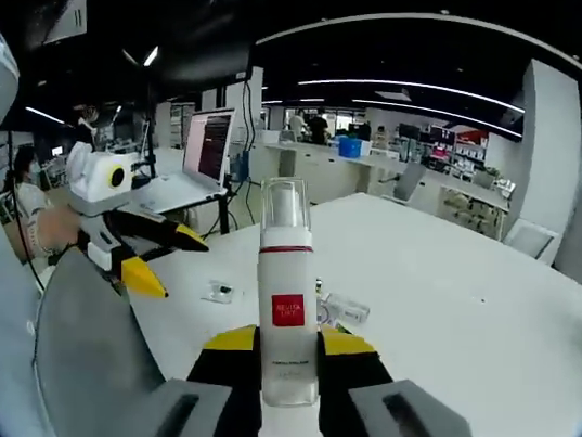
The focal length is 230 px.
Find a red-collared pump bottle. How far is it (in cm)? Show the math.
Position in the image: (286, 267)
Edge pixels: (259, 292), (315, 291)
Size in pixels = √((315 - 259)² + (292 - 291)²) = 56 px
Real size ≈ 2.6 cm
Distance from the camera = focal length × real size / size in pixels = 230 × 2.6 / 56 = 10.7 cm
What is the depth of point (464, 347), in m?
0.296
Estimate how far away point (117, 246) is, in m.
0.168
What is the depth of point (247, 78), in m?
0.399
